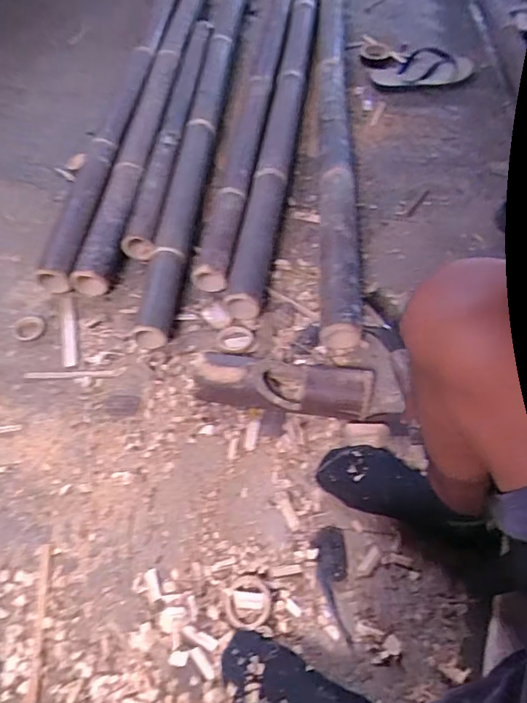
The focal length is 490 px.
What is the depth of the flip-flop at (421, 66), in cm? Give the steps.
Edge pixels: (369, 72), (473, 64)
Actual size ~ 28.2 cm
Size in the image = sqrt((473 - 369)**2 + (72 - 64)**2) = 104 px
Depth = focal length * actual size / size in the image = 490 * 28.2 / 104 = 132.9 cm
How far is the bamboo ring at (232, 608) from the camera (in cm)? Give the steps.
Edge pixels: (247, 575), (247, 630)
Actual size ~ 7.3 cm
Size in the image = 630 - 575 = 55 px
Depth = focal length * actual size / size in the image = 490 * 7.3 / 55 = 65.0 cm
